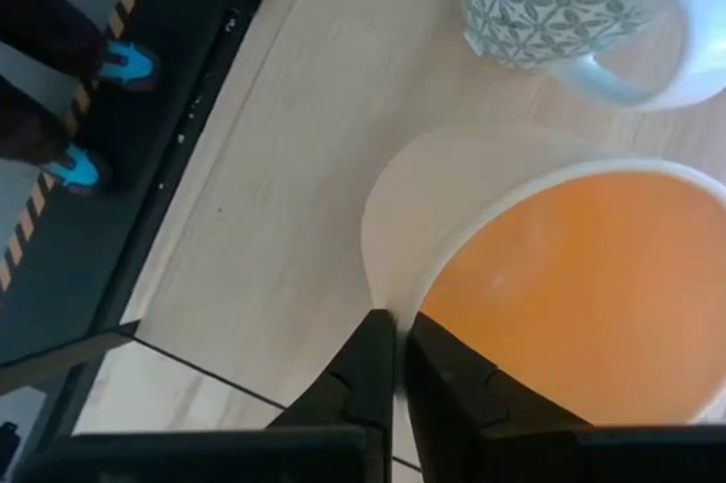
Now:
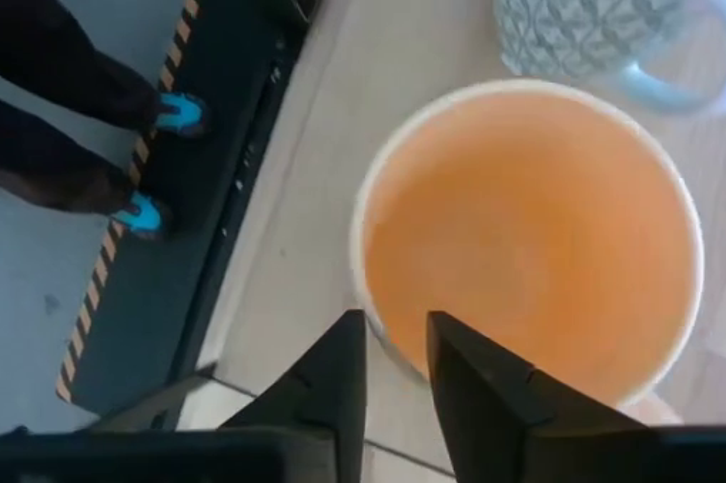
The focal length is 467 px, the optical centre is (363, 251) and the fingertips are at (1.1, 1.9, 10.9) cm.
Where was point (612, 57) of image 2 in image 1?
[571, 43]
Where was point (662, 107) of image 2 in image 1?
[611, 97]
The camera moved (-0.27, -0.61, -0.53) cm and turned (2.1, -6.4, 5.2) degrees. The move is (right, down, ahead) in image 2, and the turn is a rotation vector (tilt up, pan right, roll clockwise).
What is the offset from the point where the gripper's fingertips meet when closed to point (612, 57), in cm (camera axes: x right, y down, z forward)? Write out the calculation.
Same point in image 1: (571, 43)
Lens distortion: small
With the camera's turn undone = (571, 43) rotated by (-2.1, 6.4, -5.2) degrees = (612, 31)
Parallax in y = 31 − 57 = -26 px
Pixels from centre = 31 − 251 = -220 px
Depth = (focal length × move down − pixels from centre × move ahead) / parallax = (467 × (-0.61) − (-220) × (-0.53)) / (-26) = (-284.87 − 116.6) / (-26) = -401.47 / (-26) = 15.4 cm
Right of the camera = (x − centre x) × depth / focal length = (612 − 363) × 15.4 / 467 = 8.2 cm
Down from the camera = (y − centre y) × depth / focal length = (57 − 251) × 15.4 / 467 = -6.4 cm
From the fingertips = (right, down, depth) − fingertips = (8.2, -6.4, 15.4) − (1.1, 1.9, 10.9) = (7.1, -8.3, 4.5) cm
Between the fingers? no
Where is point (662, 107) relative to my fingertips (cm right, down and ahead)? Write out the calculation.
Same point in image 1: (611, 97)
Lens distortion: small
With the camera's turn undone = (611, 97) rotated by (-2.1, 6.4, -5.2) degrees = (663, 81)
Parallax in y = 81 − 107 = -26 px
Pixels from centre = 81 − 251 = -170 px
Depth = (focal length × move down − pixels from centre × move ahead) / parallax = (467 × (-0.61) − (-170) × (-0.53)) / (-26) = (-284.87 − 90.1) / (-26) = -374.97 / (-26) = 14.4 cm
Right of the camera = (x − centre x) × depth / focal length = (662 − 363) × 14.4 / 467 = 9.2 cm
Down from the camera = (y − centre y) × depth / focal length = (107 − 251) × 14.4 / 467 = -4.4 cm
From the fingertips = (right, down, depth) − fingertips = (9.2, -4.4, 14.4) − (1.1, 1.9, 10.9) = (8.1, -6.3, 3.5) cm
Between the fingers? no
